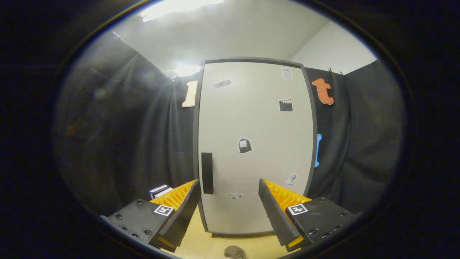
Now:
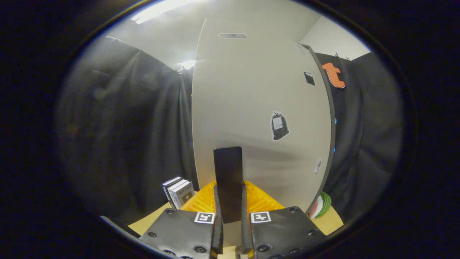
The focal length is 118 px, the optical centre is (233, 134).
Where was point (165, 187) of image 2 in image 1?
[152, 194]
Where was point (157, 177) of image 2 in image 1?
[144, 183]
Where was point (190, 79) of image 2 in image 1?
[182, 88]
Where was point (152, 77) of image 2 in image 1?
[146, 82]
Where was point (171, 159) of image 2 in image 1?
[157, 165]
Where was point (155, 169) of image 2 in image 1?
[142, 174]
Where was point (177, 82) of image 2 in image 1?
[169, 89]
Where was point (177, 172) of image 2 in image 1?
[163, 180]
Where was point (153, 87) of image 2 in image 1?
[146, 92]
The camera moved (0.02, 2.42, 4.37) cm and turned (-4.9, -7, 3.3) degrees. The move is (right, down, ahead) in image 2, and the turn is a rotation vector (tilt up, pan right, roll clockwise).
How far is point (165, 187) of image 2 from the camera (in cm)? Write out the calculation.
Match in image 1: (152, 194)
Lens distortion: too large to triangulate
Estimated depth ~ 48.6 cm
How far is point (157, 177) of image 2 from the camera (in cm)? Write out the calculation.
Match in image 1: (144, 183)
Lens distortion: too large to triangulate
Estimated depth ~ 66.3 cm
